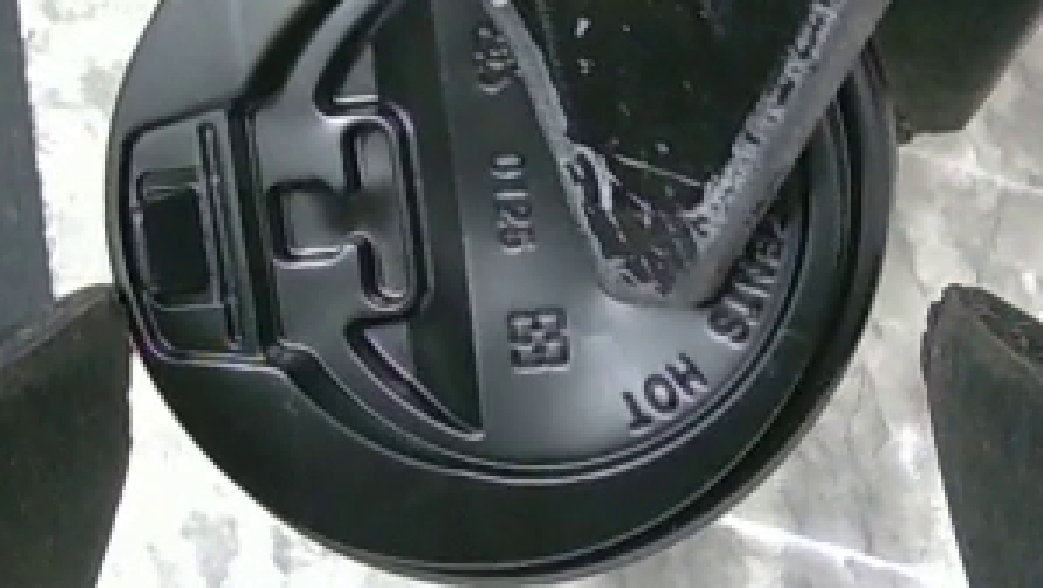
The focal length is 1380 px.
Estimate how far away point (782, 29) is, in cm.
11.7
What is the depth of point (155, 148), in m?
0.152
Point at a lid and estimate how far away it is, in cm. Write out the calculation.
Location: (376, 316)
Opposite edges: (126, 81), (818, 410)
Apparent span = sqrt((818 - 126)**2 + (410 - 81)**2) = 766 px
True span ~ 8.4 cm
Depth = focal length * true span / apparent span = 1380 * 8.4 / 766 = 15.1 cm
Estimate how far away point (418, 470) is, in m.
0.152
